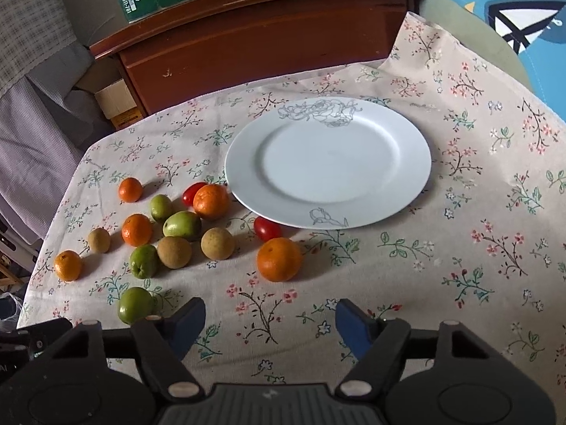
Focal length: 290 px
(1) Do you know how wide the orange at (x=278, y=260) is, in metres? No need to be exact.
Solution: It measures about 0.03 metres.
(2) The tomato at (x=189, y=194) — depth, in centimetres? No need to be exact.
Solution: It's roughly 28 centimetres from the lens.
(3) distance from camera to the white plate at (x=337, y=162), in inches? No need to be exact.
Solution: It's 11 inches away.
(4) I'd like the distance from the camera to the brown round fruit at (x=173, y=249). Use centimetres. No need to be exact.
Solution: Maybe 23 centimetres.
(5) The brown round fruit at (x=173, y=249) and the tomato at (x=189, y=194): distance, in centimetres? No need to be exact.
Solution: It's about 7 centimetres.
